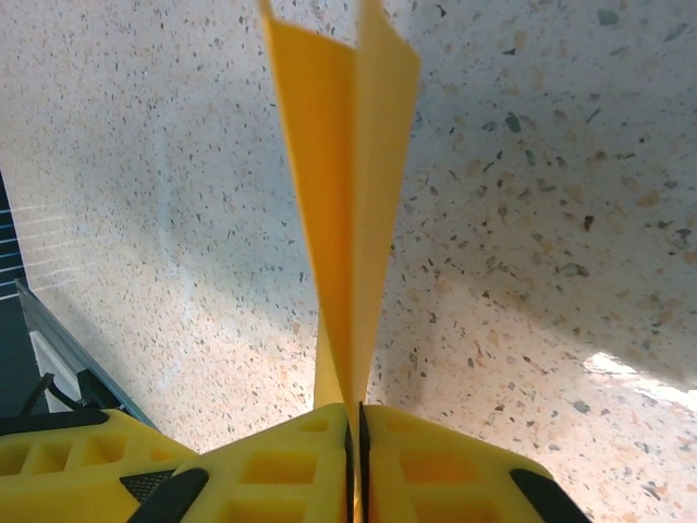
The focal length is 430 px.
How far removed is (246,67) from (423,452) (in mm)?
147

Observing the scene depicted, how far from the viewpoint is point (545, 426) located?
0.388ft

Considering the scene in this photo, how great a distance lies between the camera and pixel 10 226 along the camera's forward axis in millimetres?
496

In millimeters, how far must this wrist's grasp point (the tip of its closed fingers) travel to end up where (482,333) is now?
50

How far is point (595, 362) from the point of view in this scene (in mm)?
105

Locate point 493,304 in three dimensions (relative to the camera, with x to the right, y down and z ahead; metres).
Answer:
(0.040, 0.011, 0.119)

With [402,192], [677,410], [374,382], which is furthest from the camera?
[374,382]

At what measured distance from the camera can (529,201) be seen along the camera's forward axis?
4.15 inches

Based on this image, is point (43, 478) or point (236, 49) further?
point (236, 49)

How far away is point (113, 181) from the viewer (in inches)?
10.43

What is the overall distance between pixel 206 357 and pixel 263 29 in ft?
0.571

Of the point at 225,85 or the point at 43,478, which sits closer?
the point at 43,478

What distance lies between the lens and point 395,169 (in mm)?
122

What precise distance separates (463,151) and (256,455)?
0.088 metres

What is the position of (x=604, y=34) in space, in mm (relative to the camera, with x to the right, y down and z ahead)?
(52, -48, 87)

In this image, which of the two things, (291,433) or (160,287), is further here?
(160,287)

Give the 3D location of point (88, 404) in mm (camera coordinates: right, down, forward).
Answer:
(-253, 134, 408)

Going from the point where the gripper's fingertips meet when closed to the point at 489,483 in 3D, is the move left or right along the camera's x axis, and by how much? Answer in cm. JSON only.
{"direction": "right", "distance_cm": 1.8}

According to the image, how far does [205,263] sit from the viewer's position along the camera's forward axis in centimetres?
21.6

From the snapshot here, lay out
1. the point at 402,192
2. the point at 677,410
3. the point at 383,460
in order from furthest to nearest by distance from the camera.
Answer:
the point at 402,192, the point at 677,410, the point at 383,460

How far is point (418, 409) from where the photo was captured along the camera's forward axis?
0.483 feet

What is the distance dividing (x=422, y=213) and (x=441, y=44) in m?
0.045

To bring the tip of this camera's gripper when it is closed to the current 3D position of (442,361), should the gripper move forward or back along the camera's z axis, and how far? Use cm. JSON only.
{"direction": "forward", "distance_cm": 4.2}

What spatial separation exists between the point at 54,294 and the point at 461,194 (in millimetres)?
464

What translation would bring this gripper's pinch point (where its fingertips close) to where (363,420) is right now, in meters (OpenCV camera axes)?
(0.001, -0.006, -0.014)

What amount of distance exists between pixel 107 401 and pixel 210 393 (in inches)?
7.62

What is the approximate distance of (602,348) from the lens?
0.103m
